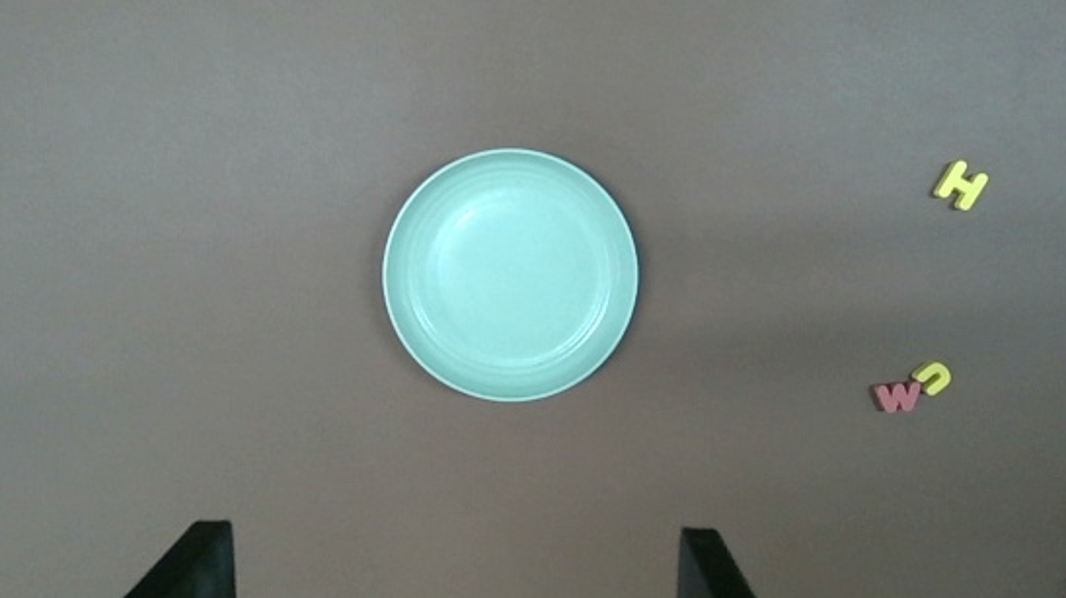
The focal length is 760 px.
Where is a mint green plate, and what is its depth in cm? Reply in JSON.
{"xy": [509, 263], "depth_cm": 61.1}
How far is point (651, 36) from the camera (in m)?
0.590
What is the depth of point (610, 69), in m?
0.594
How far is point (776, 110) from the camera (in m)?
0.598
